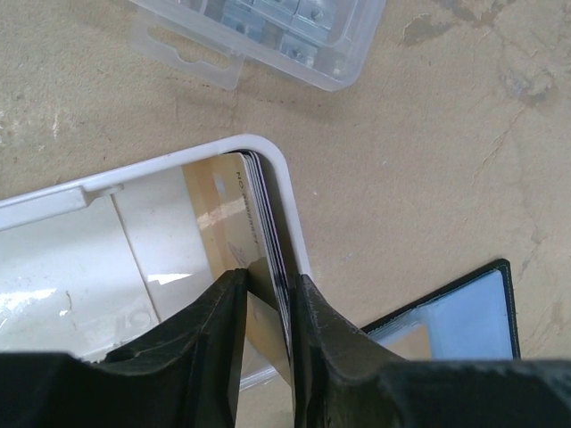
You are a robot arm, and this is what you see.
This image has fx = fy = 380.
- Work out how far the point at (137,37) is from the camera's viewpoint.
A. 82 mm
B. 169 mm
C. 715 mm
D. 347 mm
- B
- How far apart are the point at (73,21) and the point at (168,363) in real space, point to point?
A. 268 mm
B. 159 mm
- B
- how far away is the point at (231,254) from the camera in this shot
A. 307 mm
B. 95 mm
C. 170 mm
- C
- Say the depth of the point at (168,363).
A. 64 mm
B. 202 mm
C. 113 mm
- A
